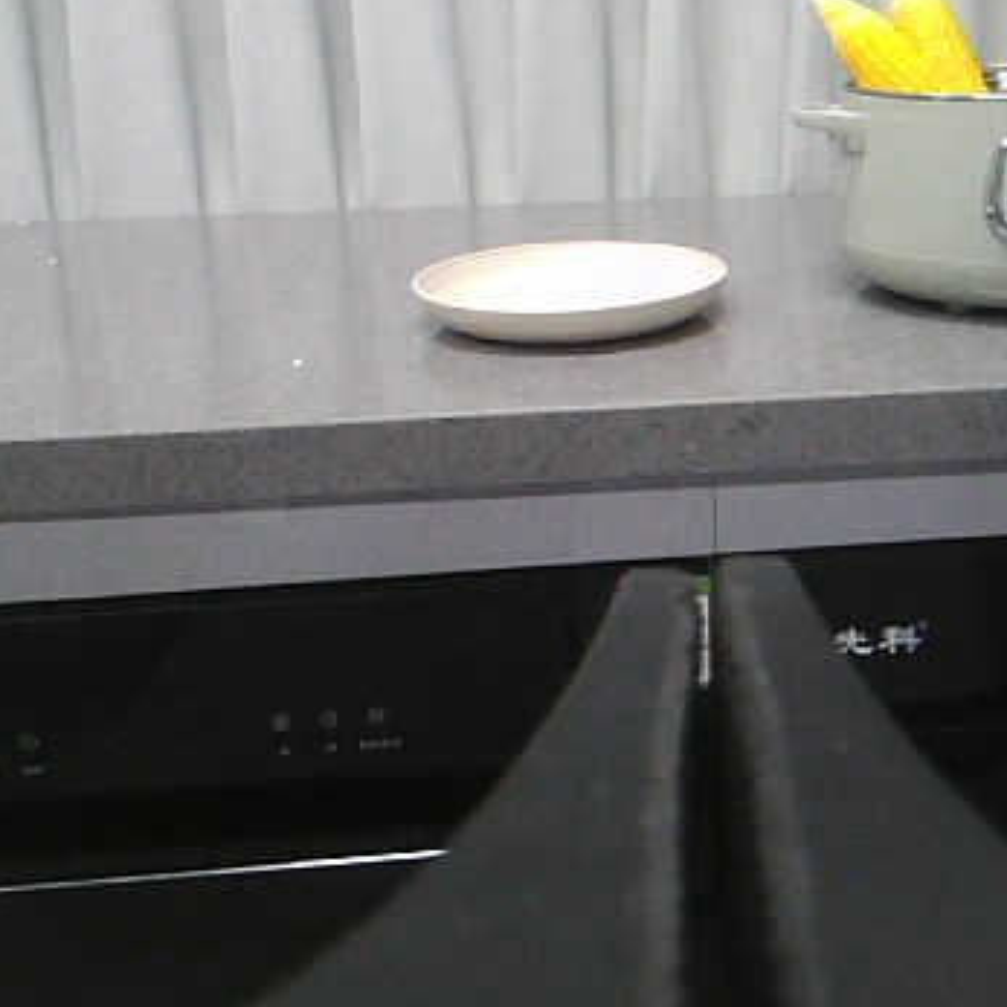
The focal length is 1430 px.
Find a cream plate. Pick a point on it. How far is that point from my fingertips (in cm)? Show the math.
Where the fingertips would meet: at (708, 654), depth ~ 12.0 cm
Cream plate: at (471, 300), depth ~ 89.6 cm
Ahead = object depth - fingertip depth = 89.6 - 12.0 = 77.6 cm
Right of the fingertips ~ -14.7 cm
Down from the fingertips ~ -2.7 cm
Total distance = sqrt(ahead**2 + right**2 + down**2) = sqrt(77.6**2 + (-14.7)**2 + (-2.7)**2) = 79.0 cm
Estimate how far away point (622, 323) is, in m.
0.826
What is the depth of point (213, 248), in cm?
115.5
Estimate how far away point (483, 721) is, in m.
0.767
